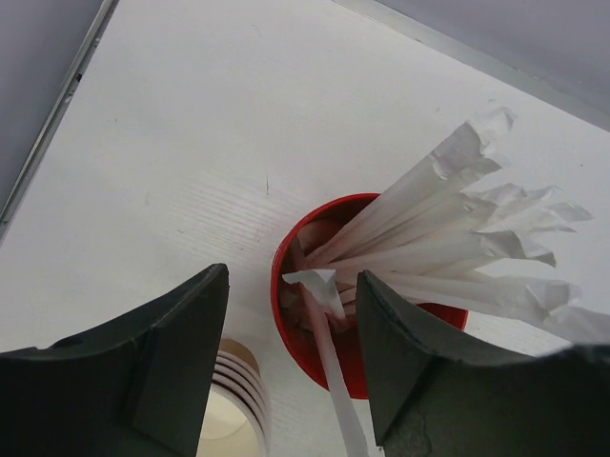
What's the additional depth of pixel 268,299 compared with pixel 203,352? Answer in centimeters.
22.4cm, approximately.

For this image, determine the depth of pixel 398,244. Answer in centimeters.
About 19.8cm.

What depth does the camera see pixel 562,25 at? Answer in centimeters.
Around 31.9cm.

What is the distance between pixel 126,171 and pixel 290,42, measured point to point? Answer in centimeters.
Roughly 19.6cm.

